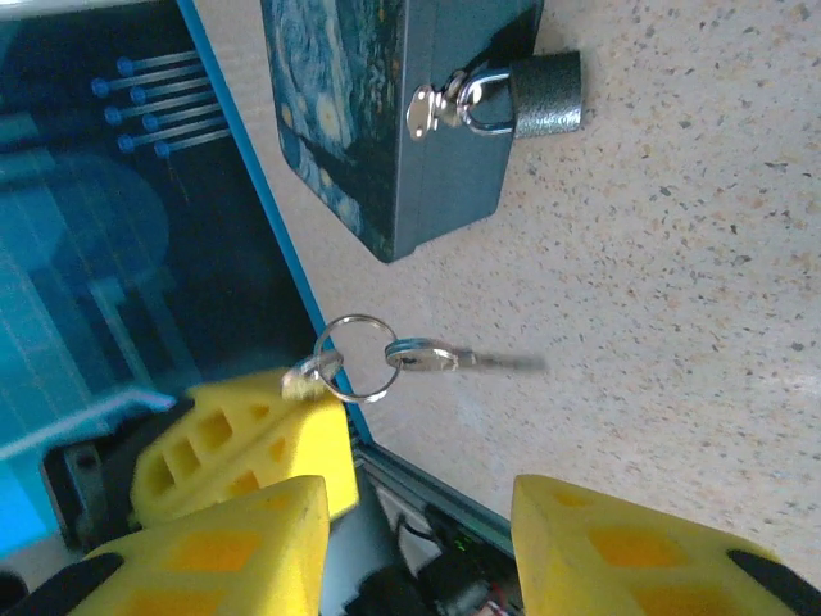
Measured from the camera, what are the coordinates of the silver hasp along x forward, y left, z up? Please use centimeters.
[21.0, -1.3, 8.5]
Work out the vector from the gripper's fingertips to the tiny dark grey metal padlock, giving x, y, z in centimeters along the camera axes x forward, y left, z up.
[11.1, -5.3, 12.3]
